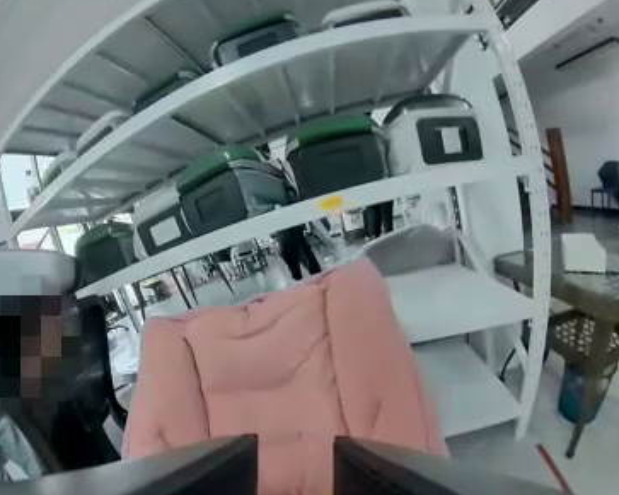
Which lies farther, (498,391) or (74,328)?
(498,391)

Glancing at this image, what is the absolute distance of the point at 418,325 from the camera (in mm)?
720

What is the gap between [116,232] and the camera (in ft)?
3.12

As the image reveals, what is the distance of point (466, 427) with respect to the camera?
0.68 meters

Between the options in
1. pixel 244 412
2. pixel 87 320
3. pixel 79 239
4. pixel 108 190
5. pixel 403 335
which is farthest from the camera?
pixel 108 190

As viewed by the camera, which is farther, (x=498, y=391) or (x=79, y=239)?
(x=79, y=239)

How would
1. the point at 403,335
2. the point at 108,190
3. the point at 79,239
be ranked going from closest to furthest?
the point at 403,335 < the point at 79,239 < the point at 108,190

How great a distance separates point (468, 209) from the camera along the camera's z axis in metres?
1.10

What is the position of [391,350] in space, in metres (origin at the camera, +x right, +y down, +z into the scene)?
(0.153, 0.183, 0.433)

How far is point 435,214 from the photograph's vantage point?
3.50 m

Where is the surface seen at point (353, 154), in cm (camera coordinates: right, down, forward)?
(12.7, -27.1, 75.4)

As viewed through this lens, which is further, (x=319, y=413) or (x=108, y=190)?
(x=108, y=190)

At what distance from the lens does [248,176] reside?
738 millimetres

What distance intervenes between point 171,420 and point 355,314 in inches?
19.06

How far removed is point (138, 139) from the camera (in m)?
0.79

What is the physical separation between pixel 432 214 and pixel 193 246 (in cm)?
354.0

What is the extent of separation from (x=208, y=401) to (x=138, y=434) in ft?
0.61

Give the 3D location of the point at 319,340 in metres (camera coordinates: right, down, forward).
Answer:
(0.025, 0.209, 0.556)

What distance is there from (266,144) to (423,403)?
1.24 m

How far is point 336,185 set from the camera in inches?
29.85

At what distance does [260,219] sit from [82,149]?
3.052ft

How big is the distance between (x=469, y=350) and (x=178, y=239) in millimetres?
1422

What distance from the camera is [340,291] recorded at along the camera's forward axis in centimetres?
57.1
